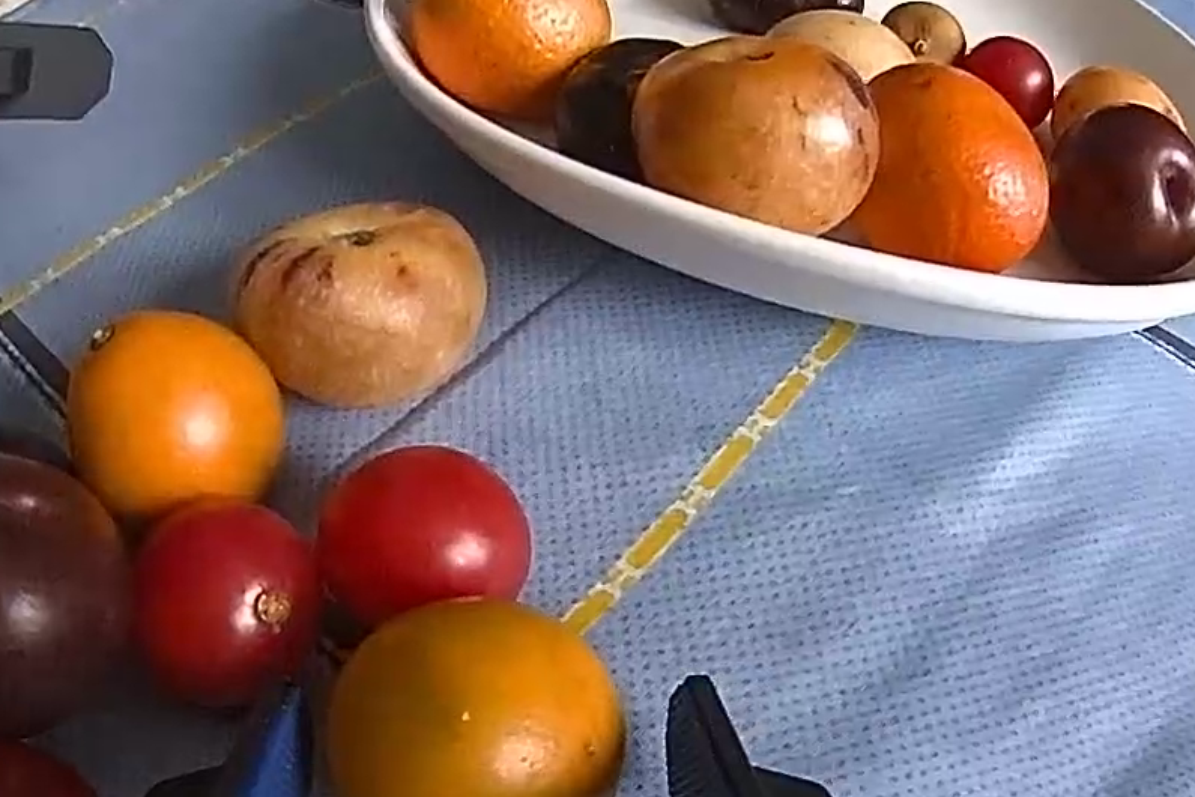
Question: Relative to the dark purple fruit near 0,593, does the tan fruit near 361,300 belong to the foreground or the background of the shot?
A. the background B. the foreground
Answer: A.

Question: Suppose the picture is drawn on a screen starting at its top row. Which shows up first, the dark purple fruit near 0,593 or the tan fruit near 361,300?
A. the tan fruit B. the dark purple fruit
Answer: A.

Question: Which side edge of the image does the dark purple fruit near 0,593 fail to be nearer to than the yellow-orange fruit near 474,743, left or right?
A. right B. left
Answer: A.

Question: Which wording, closer to or farther from, turns 'the tan fruit near 361,300 is ___ the lens than the dark purple fruit near 0,593' into an incorrect statement?
A. closer to B. farther from
Answer: A.

Question: If this photo were mirrored by mistake, on which side of the tan fruit near 361,300 would the dark purple fruit near 0,593 appear, left or right?
A. left B. right
Answer: B.

